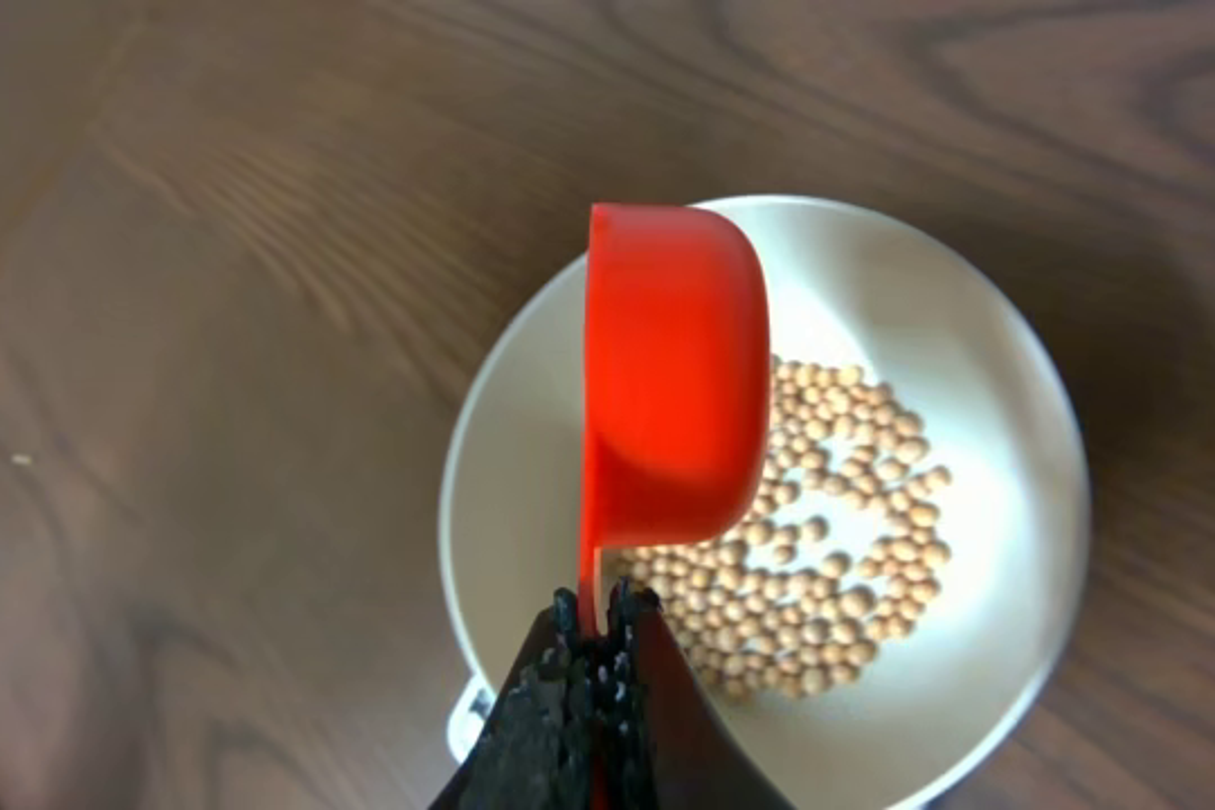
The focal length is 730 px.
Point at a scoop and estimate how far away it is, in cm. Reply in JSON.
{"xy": [678, 318], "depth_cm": 9.6}
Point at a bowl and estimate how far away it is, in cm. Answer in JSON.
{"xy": [883, 304], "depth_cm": 20.5}
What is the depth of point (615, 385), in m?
0.094
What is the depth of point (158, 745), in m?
0.398
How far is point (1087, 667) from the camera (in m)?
0.222
